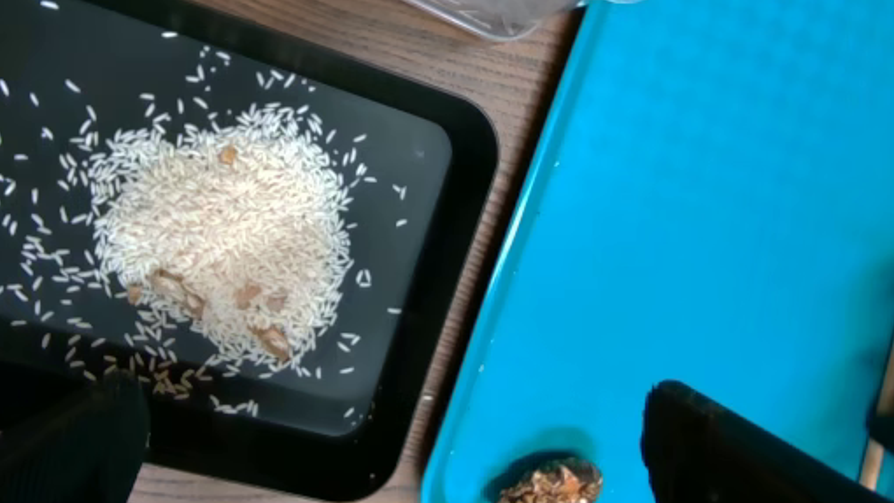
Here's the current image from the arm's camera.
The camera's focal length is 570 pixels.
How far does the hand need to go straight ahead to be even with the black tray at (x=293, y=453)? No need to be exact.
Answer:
12 cm
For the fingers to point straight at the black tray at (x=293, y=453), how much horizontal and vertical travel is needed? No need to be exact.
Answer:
5 cm to the left, then 16 cm down
